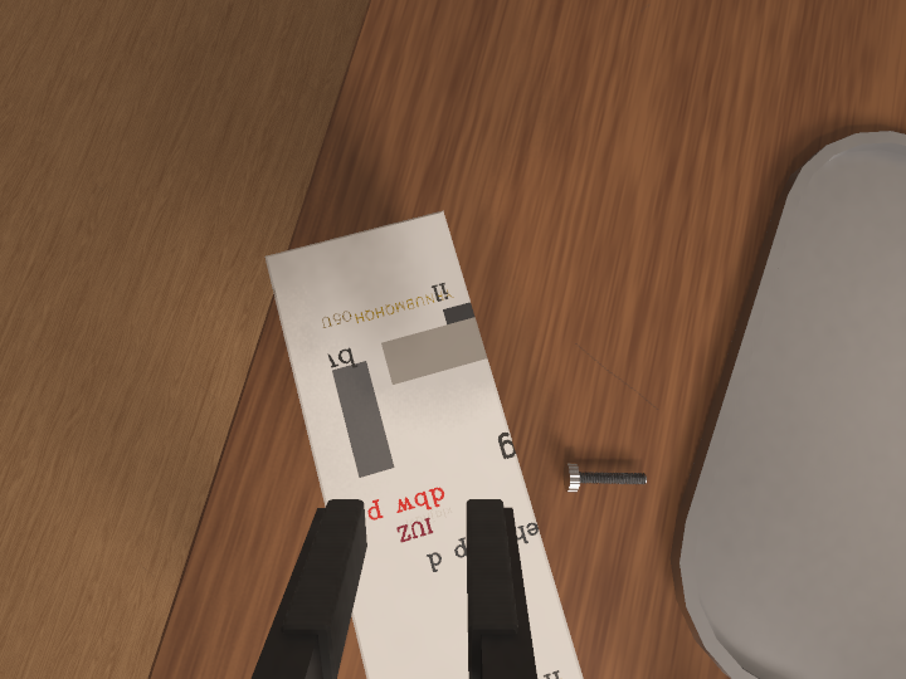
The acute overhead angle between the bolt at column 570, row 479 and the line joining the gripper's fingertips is 2 degrees.
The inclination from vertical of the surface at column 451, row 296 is 90 degrees.
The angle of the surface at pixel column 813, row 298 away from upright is 90 degrees.
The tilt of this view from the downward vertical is 10 degrees.
